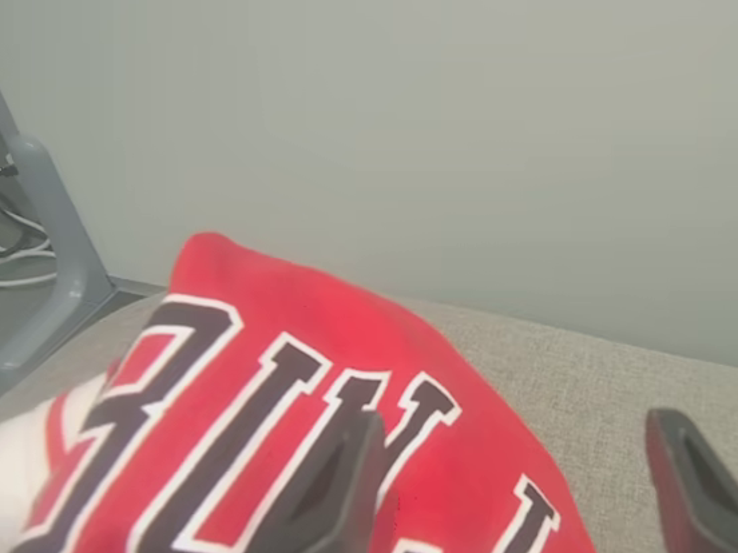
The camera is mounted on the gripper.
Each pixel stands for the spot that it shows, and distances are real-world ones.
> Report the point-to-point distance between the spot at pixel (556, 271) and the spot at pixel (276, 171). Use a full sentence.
The spot at pixel (556, 271) and the spot at pixel (276, 171) are 0.265 metres apart.
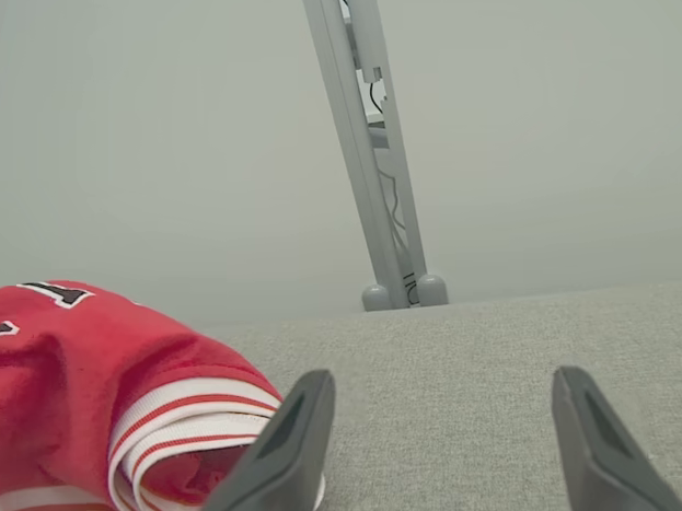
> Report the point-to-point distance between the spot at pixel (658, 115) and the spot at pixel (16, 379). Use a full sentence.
The spot at pixel (658, 115) and the spot at pixel (16, 379) are 0.628 metres apart.
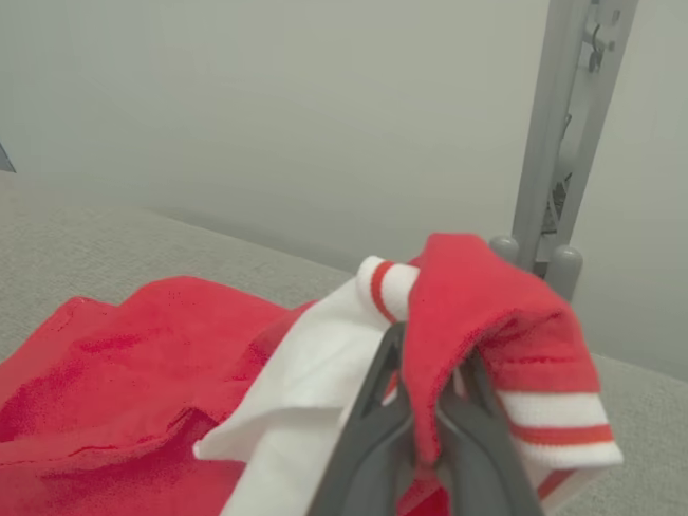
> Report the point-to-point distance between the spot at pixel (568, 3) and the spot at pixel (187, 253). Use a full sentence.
The spot at pixel (568, 3) and the spot at pixel (187, 253) are 0.390 metres apart.
